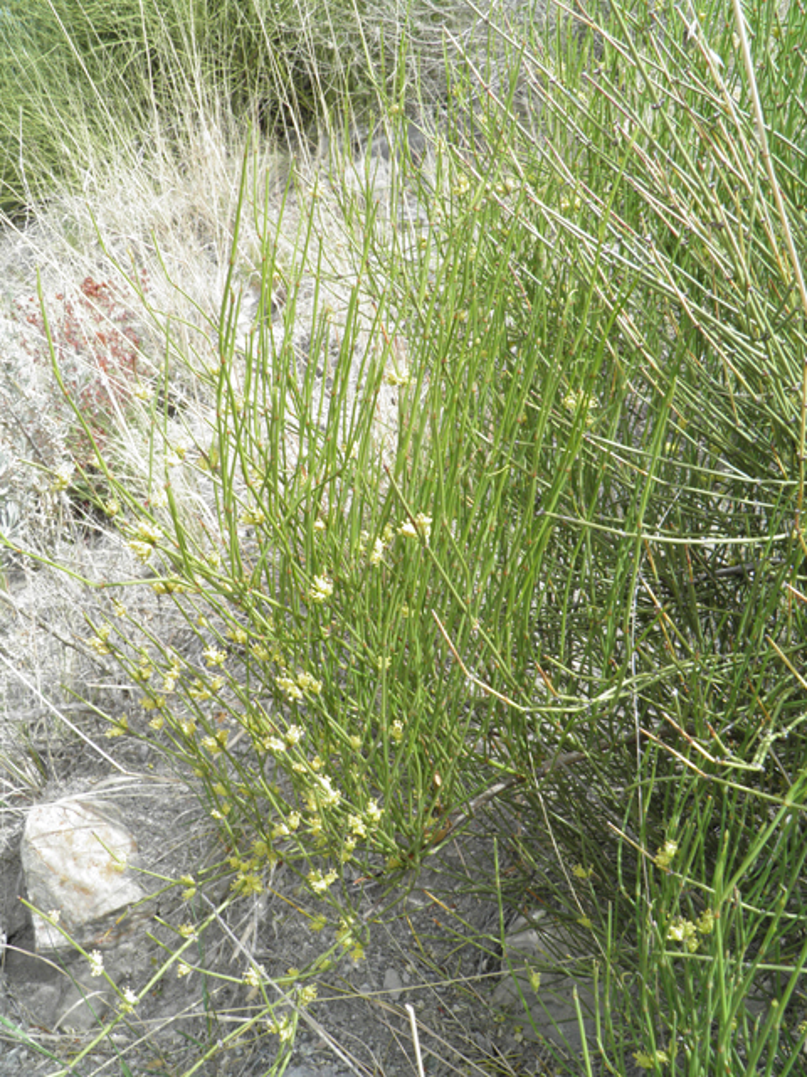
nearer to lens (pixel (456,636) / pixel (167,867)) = pixel (456,636)
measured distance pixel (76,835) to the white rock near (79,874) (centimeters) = 3.2
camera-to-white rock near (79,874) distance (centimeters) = 91.9
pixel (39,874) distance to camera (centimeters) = 92.1
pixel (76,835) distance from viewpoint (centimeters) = 93.6
